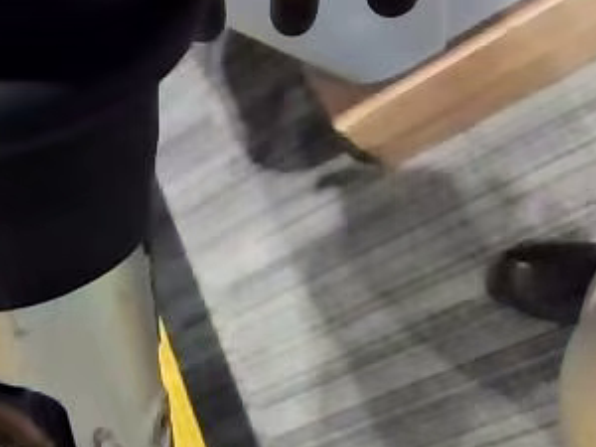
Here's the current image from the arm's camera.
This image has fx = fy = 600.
camera range to pixel 169,112: 74.1 cm
depth of the grey floor at 422,318: 63.2 cm
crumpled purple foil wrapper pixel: can't see any crumpled purple foil wrapper
